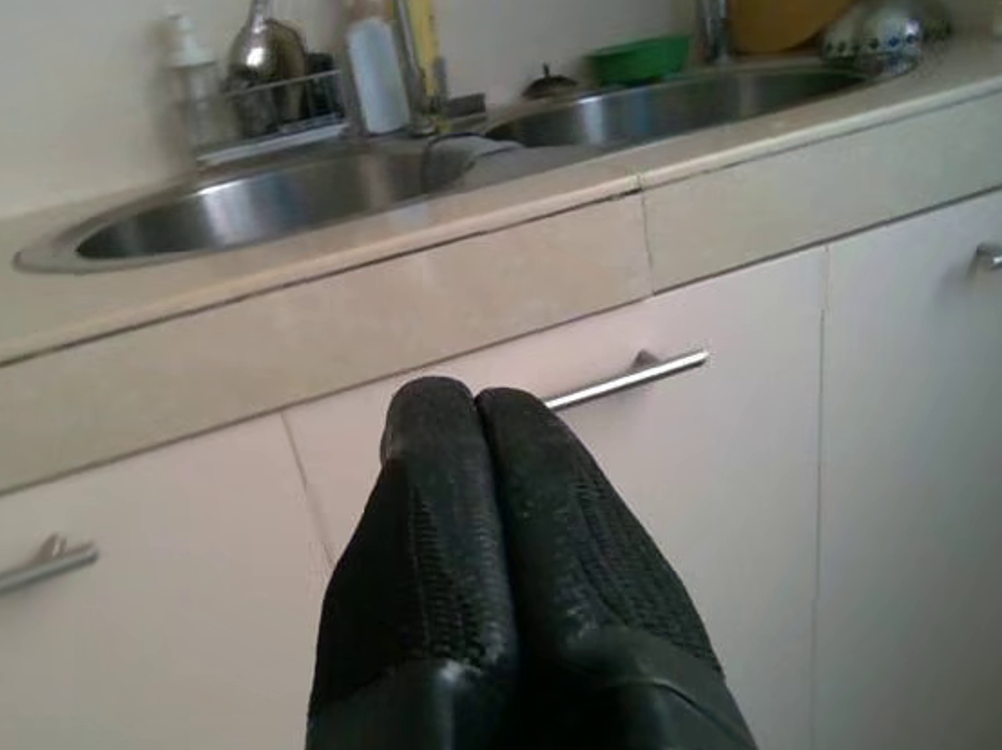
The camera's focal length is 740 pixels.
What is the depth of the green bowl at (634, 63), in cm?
89.5
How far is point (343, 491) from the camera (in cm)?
45.5
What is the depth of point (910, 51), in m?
0.720
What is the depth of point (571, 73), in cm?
97.4
